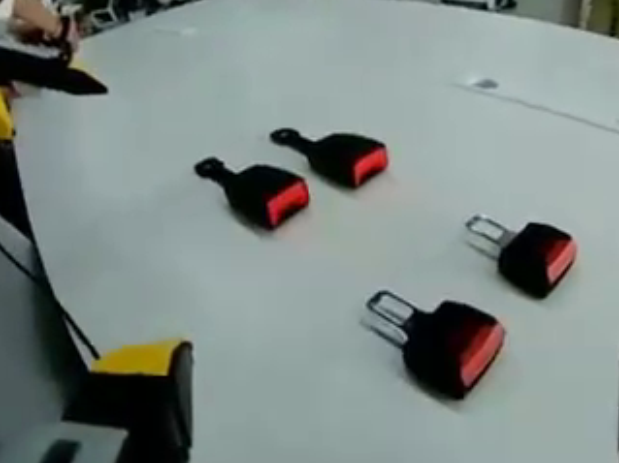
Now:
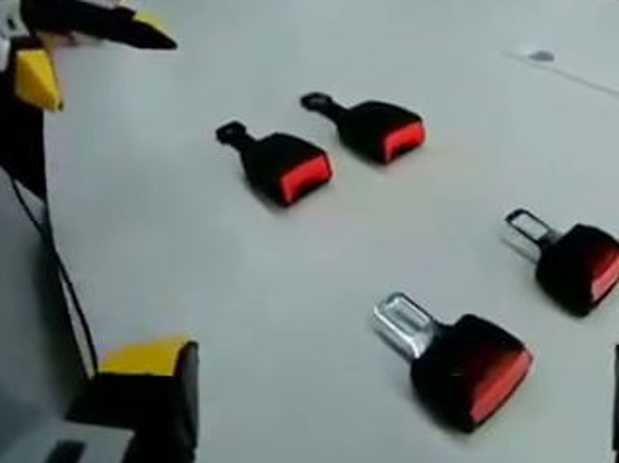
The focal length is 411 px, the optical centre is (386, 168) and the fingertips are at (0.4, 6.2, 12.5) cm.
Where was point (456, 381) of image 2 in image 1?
[443, 353]
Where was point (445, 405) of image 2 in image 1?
[434, 379]
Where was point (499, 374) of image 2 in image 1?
[480, 346]
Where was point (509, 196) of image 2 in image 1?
[466, 206]
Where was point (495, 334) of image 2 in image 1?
[472, 314]
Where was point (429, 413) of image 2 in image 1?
[421, 386]
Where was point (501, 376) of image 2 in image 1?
[482, 347]
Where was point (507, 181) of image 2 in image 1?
[463, 194]
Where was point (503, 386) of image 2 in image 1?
[485, 355]
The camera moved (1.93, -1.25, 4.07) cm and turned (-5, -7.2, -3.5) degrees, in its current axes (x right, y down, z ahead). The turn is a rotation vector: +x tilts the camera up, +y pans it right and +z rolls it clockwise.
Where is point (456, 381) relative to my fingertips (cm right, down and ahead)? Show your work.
Match in image 1: (443, 353)
Lens distortion: too large to triangulate
Depth by eye ≈ 17.2 cm
Right of the camera ≈ 3.3 cm
Down from the camera ≈ 10.0 cm
From the fingertips = (right, down, depth) − fingertips = (3.3, 10.0, 17.2) − (0.4, 6.2, 12.5) = (2.9, 3.8, 4.7) cm
Between the fingers? no
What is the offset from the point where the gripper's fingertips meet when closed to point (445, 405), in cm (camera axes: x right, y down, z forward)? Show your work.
Match in image 1: (434, 379)
Lens distortion: too large to triangulate
Depth by eye ≈ 17.2 cm
Right of the camera ≈ 2.8 cm
Down from the camera ≈ 11.4 cm
From the fingertips = (right, down, depth) − fingertips = (2.8, 11.4, 17.2) − (0.4, 6.2, 12.5) = (2.4, 5.2, 4.7) cm
Between the fingers? no
